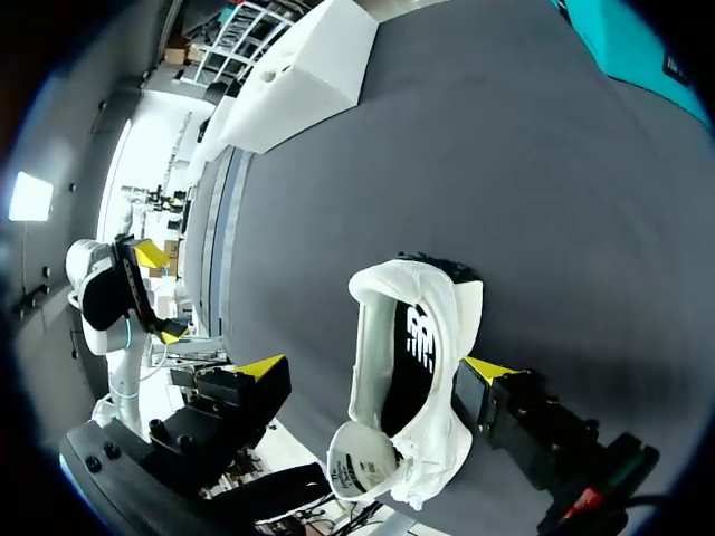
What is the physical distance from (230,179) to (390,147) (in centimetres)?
93.8

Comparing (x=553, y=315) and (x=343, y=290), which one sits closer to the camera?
(x=553, y=315)

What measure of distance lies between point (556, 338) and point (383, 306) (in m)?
0.166

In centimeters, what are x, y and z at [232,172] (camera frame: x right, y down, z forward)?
(-65.3, -47.3, 86.5)

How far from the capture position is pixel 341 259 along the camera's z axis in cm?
32.8

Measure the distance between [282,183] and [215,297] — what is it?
761mm

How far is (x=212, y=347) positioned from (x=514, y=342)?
2.110 m

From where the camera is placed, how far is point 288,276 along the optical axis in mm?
414

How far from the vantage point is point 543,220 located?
0.171 metres

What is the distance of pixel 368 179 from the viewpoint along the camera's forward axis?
0.991 feet

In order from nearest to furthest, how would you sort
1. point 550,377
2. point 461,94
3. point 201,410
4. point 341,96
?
1. point 201,410
2. point 550,377
3. point 461,94
4. point 341,96

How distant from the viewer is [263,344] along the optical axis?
491 mm

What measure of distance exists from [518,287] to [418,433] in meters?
0.152

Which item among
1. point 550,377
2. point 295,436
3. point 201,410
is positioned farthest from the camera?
point 295,436

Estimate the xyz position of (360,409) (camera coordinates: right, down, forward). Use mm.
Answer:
(-12, 117, 180)

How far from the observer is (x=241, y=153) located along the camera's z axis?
0.876m

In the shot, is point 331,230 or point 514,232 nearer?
point 514,232

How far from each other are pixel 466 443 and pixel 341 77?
53.5cm

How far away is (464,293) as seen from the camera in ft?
0.667

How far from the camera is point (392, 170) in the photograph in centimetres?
27.8

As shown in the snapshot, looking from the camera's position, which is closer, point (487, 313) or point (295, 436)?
point (487, 313)

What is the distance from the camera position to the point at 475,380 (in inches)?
3.41

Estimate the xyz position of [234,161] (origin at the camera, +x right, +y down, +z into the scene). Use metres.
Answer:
(-0.652, -0.528, 0.856)
